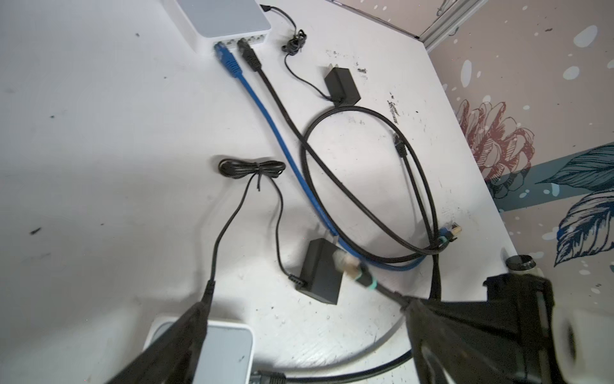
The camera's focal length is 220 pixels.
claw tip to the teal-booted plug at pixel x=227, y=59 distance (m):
0.241
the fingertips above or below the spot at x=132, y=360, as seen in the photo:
above
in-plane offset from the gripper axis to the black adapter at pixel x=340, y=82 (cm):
right by 5.4 and up by 7.5
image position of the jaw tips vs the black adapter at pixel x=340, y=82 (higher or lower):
lower
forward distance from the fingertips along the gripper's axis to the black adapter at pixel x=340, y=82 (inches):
10.9
